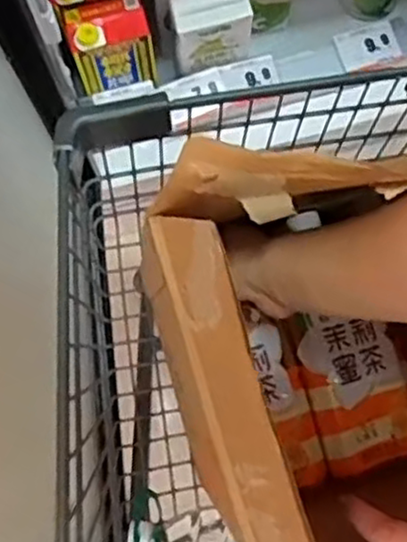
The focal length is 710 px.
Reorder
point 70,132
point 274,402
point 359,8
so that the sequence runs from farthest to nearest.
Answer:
point 359,8, point 274,402, point 70,132

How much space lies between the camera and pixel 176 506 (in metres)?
0.67

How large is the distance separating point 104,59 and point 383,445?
0.52 m

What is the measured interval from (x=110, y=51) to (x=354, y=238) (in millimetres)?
489

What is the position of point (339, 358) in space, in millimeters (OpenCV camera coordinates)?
(107, 68, 566)

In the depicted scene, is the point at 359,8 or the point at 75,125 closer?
the point at 75,125

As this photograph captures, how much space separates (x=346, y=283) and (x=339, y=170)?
9.0cm

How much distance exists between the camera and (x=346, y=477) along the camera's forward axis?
562 millimetres

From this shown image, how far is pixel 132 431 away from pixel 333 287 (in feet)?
1.08

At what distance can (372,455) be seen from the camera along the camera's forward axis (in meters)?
0.56

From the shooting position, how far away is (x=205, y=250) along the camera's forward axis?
0.35 m

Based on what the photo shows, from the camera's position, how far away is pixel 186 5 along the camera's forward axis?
0.77m

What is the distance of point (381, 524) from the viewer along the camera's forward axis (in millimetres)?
408

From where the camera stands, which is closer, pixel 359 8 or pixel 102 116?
pixel 102 116

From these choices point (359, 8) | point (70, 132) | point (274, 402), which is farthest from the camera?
point (359, 8)

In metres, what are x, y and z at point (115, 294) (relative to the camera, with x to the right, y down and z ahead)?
(-0.085, 0.022, 0.693)

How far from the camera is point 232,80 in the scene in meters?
0.88

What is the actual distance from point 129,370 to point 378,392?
24.3cm

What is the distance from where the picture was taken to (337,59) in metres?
0.88

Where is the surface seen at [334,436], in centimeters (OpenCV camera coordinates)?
(10.2, 12.8, 57.0)

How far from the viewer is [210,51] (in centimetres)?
84.1

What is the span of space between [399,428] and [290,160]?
299 mm
